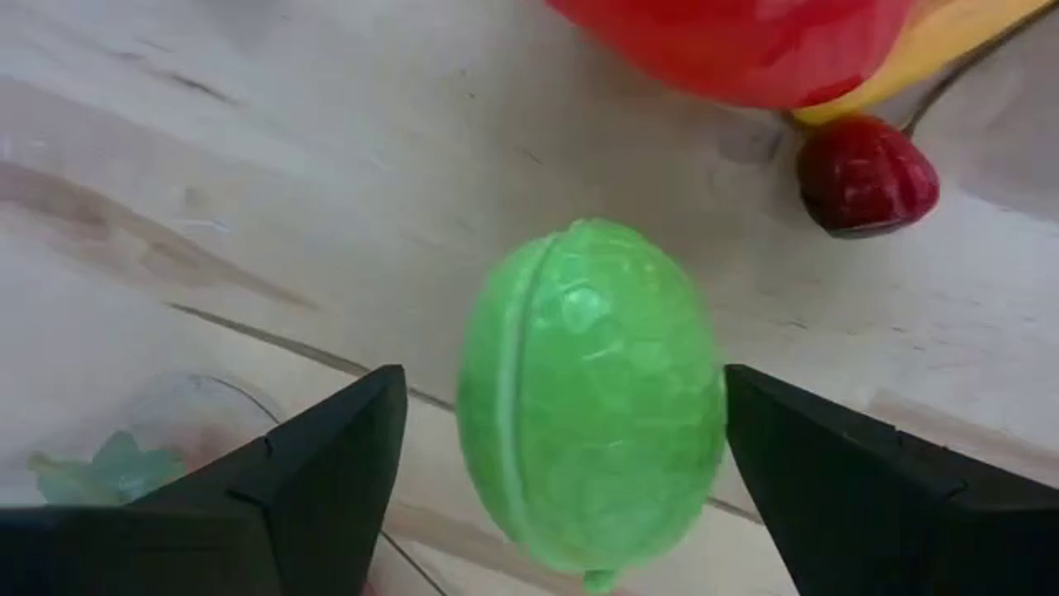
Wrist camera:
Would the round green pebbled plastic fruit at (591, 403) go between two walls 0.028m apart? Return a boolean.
False
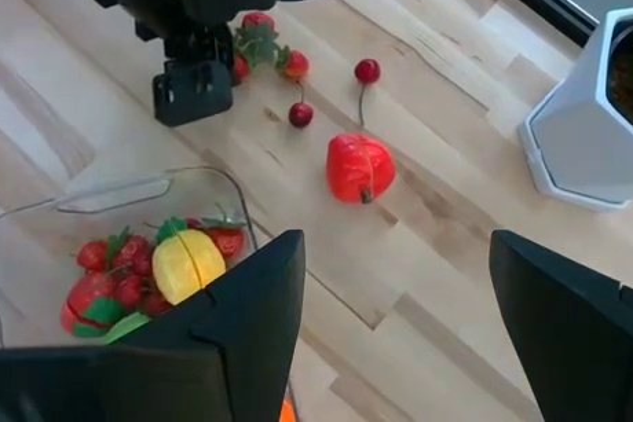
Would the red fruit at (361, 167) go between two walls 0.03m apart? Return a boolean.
False
